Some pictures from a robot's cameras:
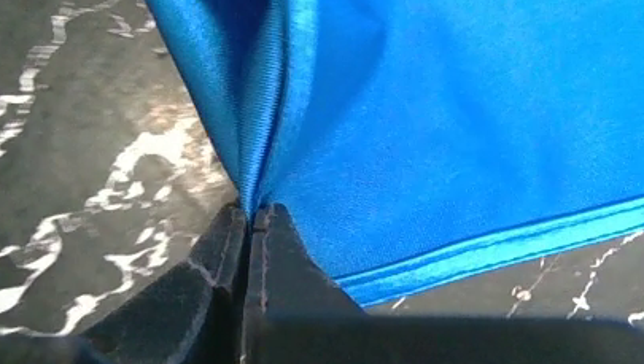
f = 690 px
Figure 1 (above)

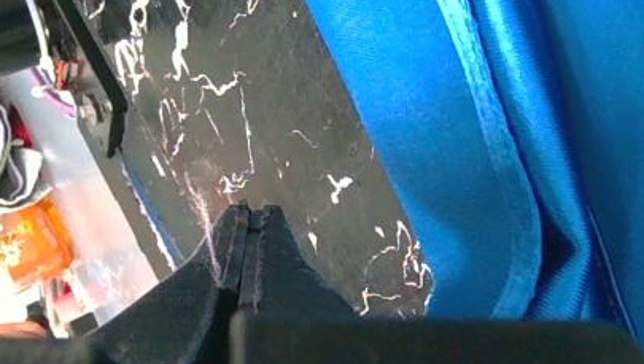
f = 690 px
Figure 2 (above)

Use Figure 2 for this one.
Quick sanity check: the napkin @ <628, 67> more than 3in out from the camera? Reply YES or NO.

YES

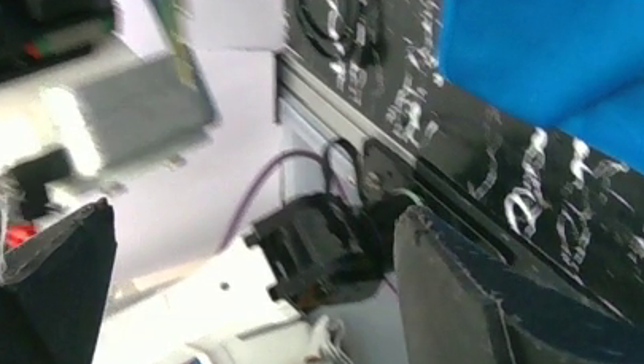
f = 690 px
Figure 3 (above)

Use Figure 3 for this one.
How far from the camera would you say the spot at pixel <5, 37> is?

7.6in

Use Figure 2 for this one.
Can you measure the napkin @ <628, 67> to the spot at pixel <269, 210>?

2.8in

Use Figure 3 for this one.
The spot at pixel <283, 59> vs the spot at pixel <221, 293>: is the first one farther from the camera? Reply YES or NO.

YES

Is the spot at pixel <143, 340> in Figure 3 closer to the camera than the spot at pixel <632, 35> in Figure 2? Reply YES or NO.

NO

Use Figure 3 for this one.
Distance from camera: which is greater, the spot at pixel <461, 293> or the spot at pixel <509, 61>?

The spot at pixel <509, 61>

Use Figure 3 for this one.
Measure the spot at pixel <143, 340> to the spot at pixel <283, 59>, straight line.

15.0in

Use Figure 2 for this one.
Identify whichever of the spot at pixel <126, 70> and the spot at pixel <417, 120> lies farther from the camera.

The spot at pixel <126, 70>

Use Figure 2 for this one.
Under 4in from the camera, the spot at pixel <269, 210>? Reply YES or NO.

NO

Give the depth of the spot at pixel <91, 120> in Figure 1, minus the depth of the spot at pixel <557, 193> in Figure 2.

3.0in

